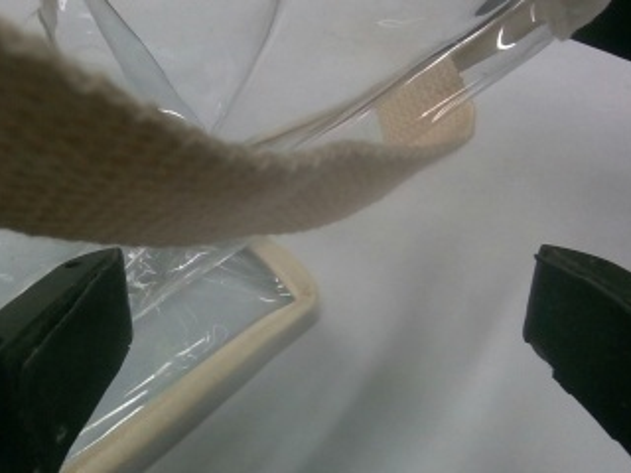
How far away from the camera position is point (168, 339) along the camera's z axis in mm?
147

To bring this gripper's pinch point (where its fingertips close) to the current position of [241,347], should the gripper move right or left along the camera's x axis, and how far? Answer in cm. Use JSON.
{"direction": "left", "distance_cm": 2.7}

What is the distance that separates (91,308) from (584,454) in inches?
6.82

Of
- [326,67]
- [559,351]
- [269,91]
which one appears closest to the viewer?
[559,351]

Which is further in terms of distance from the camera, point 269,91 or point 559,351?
point 269,91

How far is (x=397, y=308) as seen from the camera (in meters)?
0.18

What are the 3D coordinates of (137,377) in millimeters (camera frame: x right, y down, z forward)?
(-58, 46, 135)

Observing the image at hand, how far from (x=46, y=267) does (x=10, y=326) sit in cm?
11.5

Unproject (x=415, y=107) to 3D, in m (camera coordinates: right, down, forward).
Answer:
(0.028, -0.036, 0.122)

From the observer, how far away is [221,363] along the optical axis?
0.14 meters

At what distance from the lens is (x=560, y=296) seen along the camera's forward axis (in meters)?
0.08

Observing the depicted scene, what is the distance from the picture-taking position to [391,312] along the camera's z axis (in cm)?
18.2

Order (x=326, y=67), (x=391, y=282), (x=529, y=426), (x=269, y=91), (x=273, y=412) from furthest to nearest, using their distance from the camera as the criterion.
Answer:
(x=326, y=67), (x=269, y=91), (x=391, y=282), (x=529, y=426), (x=273, y=412)

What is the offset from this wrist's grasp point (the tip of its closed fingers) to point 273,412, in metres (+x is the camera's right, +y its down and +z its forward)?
(-0.016, 0.052, 0.028)

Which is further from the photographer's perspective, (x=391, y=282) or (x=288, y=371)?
(x=391, y=282)

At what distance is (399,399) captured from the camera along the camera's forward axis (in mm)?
155

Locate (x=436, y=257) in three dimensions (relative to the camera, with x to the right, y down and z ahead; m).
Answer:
(0.058, 0.010, 0.212)

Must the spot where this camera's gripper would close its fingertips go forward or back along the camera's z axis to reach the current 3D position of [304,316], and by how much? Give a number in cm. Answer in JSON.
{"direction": "forward", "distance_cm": 5.4}

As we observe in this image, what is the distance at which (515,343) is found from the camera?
18.6 centimetres

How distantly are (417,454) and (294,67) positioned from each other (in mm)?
276

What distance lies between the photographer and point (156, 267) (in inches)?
6.47

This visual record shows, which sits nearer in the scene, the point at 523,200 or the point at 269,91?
the point at 523,200

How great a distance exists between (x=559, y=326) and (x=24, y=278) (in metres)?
0.17

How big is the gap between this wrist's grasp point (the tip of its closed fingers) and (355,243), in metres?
0.09

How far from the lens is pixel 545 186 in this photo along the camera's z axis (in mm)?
282

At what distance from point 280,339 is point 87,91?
13.9 cm

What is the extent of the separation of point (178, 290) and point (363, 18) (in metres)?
0.38
